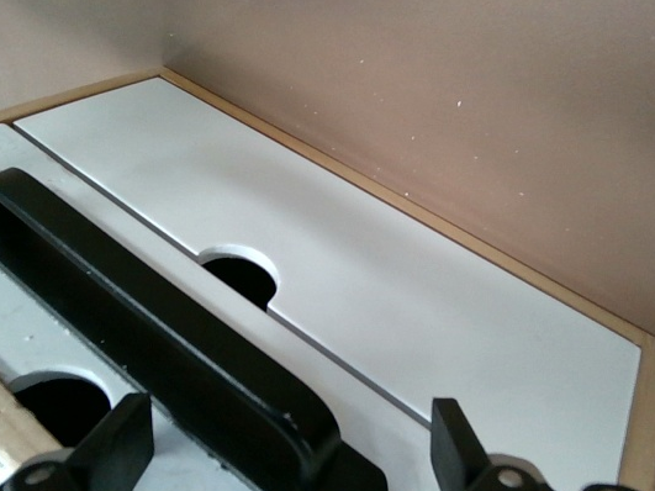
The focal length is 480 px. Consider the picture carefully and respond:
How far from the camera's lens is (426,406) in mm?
178

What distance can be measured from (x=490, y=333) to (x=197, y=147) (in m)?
0.182

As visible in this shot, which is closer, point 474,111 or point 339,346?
point 339,346

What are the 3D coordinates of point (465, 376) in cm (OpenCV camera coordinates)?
(5.5, 5.2, 18.9)

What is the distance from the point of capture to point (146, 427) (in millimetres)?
146

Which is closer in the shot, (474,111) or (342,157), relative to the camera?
(474,111)

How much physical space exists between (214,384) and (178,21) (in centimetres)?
23.9

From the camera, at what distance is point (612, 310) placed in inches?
8.81

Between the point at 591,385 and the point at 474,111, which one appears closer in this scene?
the point at 591,385

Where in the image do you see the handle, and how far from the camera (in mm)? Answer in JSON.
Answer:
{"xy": [152, 318], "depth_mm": 154}

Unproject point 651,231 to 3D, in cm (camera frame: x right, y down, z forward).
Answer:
(13.5, -0.6, 19.6)

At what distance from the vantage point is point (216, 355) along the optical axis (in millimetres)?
146

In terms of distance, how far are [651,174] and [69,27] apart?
1.325 feet

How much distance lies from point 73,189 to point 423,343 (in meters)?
0.177

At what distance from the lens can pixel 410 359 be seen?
0.191 meters

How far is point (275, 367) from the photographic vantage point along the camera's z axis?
0.480 ft

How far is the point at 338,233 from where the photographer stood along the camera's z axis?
0.236 meters

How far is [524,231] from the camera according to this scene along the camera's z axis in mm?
230
